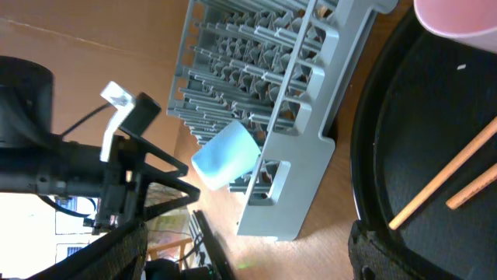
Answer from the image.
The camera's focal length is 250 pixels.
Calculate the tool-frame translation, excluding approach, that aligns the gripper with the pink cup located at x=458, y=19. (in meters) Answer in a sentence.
It's 0.126 meters to the right and 0.074 meters up in the gripper's frame.

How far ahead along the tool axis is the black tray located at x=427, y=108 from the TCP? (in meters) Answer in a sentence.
Measured along the approach axis, the fingertips are short of the black tray located at x=427, y=108 by 0.153 meters.

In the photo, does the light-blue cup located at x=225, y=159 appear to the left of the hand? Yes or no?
Yes

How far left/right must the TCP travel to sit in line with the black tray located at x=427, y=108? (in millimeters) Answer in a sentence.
With respect to the gripper tips, the lateral displacement of the black tray located at x=427, y=108 is 168 millimeters to the right.

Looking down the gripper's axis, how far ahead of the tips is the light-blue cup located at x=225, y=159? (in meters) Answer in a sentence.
Projected onto the approach axis, the distance from the fingertips to the light-blue cup located at x=225, y=159 comes to 0.225 meters.

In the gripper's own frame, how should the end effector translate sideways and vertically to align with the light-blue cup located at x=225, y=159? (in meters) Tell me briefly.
It's 0.029 meters to the left and 0.094 meters down.

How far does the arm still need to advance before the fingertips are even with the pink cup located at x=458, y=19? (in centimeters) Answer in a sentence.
In the pointing direction, the distance still to close between the jaws and the pink cup located at x=458, y=19 is 9.4 centimeters.

